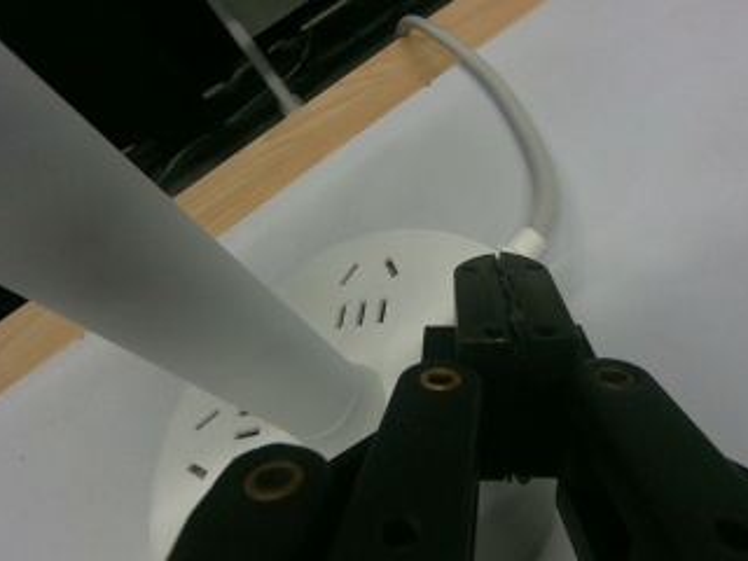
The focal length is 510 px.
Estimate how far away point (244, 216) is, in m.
0.259
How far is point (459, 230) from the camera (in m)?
0.187
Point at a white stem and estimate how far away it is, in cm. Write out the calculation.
Pixel: (129, 269)
Endpoints: (71, 318), (174, 203)
Size in the image = √((174 − 71)² + (318 − 203)²) = 154 px
Actual size ≈ 2.1 cm
Depth = focal length × actual size / size in the image = 510 × 2.1 / 154 = 7.0 cm
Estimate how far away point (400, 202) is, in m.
0.208
